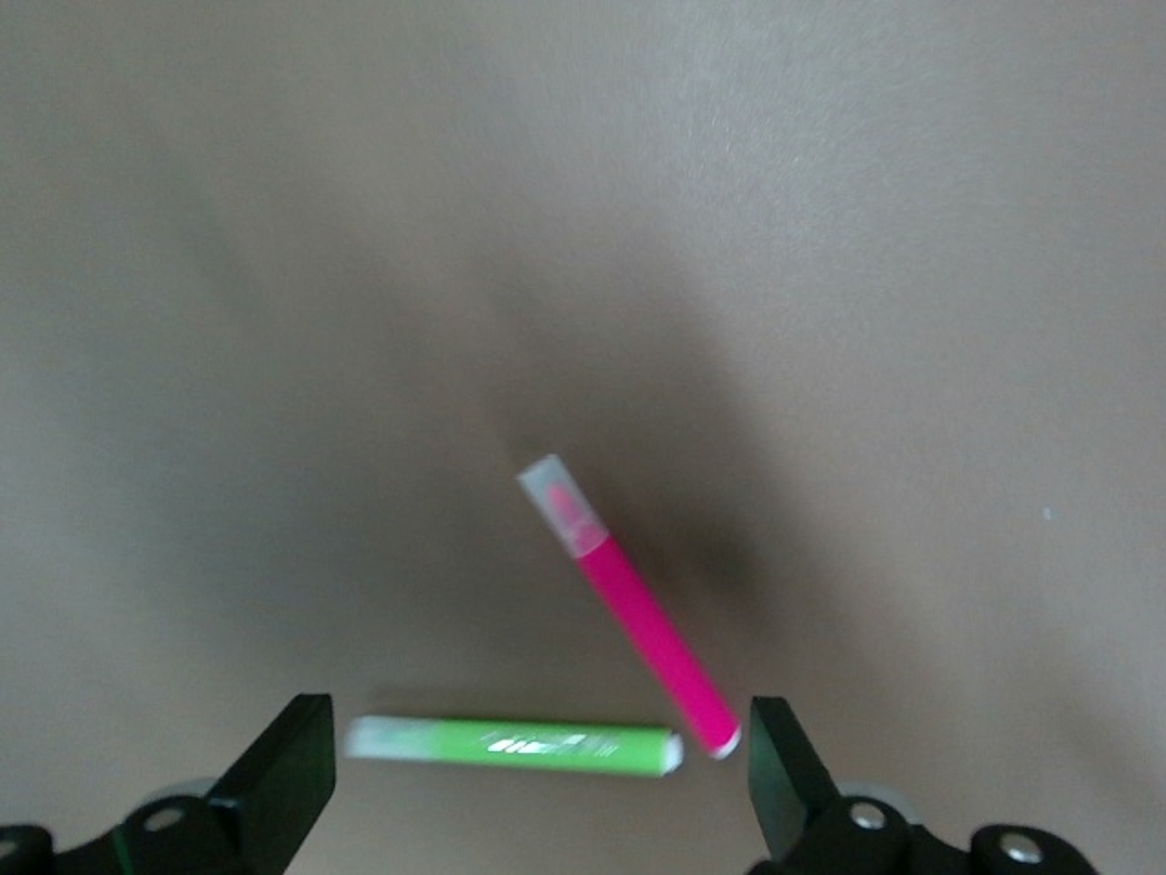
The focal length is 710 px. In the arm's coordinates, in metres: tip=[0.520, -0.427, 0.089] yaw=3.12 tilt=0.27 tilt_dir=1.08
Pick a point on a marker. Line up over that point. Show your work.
Marker: at (549, 483)
Spot straight below the gripper: (589, 543)
Error right in the picture ≈ -0.014 m
Error up in the picture ≈ 0.020 m
Picture right, in the arm's axes = (cos(yaw), sin(yaw)) = (cos(3.12), sin(3.12)) = (-1.000, 0.022)
Picture up, in the arm's axes = (-sin(yaw), cos(yaw)) = (-0.022, -1.000)
Move = error right * picture right + error up * picture up = -0.014 * (-1.000, 0.022) + 0.020 * (-0.022, -1.000) = (0.014, -0.020) m
Goal = tip + move = (0.520, -0.427) + (0.014, -0.020) = (0.534, -0.447) m
Length of the move = sqrt(0.014^2 + (-0.020)^2) = 0.024 m
Lined up already (within 0.02 m)? 0.024 >= 0.02, so no
